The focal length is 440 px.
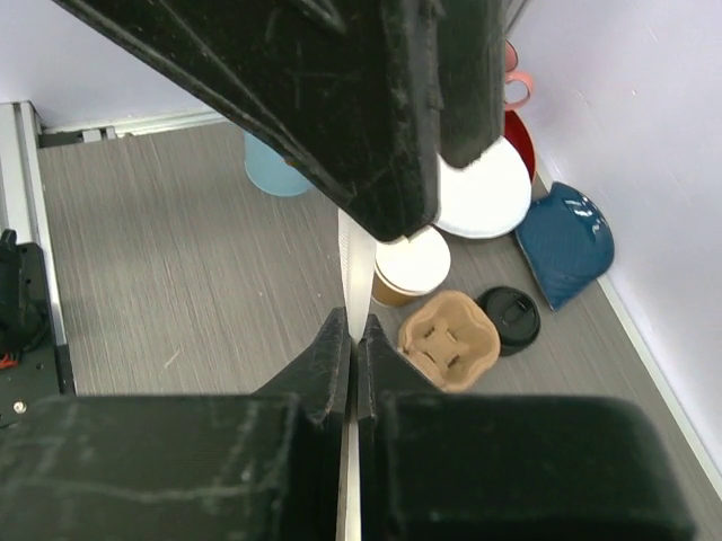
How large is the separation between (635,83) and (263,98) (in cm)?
67.0

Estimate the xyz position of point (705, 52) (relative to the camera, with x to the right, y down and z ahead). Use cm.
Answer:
(39.3, -25.0, 50.2)

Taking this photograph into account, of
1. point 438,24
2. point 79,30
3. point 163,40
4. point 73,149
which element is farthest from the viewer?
point 73,149

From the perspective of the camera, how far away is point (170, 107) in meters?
0.677

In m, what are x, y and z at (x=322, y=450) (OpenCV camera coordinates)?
(-0.005, 0.020, 0.050)

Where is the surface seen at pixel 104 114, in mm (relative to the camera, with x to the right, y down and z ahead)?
(-378, -228, 640)

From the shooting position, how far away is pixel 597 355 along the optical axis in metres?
0.619

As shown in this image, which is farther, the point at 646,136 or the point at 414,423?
the point at 646,136

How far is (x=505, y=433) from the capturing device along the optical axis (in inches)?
1.29

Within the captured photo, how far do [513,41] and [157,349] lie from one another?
2.417 feet

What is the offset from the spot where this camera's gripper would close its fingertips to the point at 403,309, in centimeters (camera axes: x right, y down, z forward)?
(5.6, 3.4, 43.4)

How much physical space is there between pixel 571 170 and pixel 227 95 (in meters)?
0.745

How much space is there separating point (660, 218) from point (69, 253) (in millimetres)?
761

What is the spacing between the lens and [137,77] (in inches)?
23.97

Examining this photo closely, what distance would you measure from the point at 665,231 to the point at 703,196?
0.068 metres

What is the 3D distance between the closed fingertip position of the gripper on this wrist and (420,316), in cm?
37.3

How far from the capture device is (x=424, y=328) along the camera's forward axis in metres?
0.538

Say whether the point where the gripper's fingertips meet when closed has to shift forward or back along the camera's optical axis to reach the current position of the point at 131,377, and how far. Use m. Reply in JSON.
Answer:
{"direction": "forward", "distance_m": 0.336}

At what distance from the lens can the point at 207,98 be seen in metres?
0.075

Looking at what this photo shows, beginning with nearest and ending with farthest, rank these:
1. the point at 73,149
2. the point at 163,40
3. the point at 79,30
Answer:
the point at 163,40 → the point at 79,30 → the point at 73,149

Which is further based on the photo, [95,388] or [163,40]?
[95,388]

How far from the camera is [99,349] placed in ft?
1.604

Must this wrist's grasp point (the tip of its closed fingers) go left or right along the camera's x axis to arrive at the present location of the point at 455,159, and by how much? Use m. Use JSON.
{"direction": "right", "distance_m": 0.026}

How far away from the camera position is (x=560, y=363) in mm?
602

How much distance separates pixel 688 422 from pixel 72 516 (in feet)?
2.544

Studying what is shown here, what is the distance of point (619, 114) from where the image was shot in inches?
24.15

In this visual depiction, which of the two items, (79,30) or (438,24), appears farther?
(79,30)
